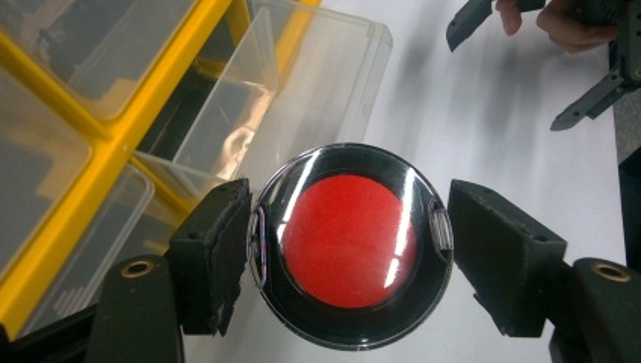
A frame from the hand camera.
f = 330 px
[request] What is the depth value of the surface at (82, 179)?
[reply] About 125 millimetres from the camera.
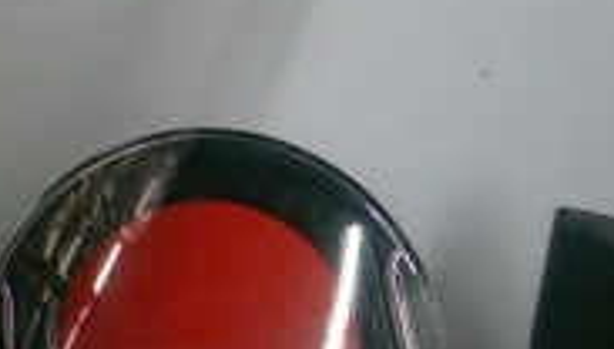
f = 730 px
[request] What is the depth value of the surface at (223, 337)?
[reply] About 98 millimetres from the camera.
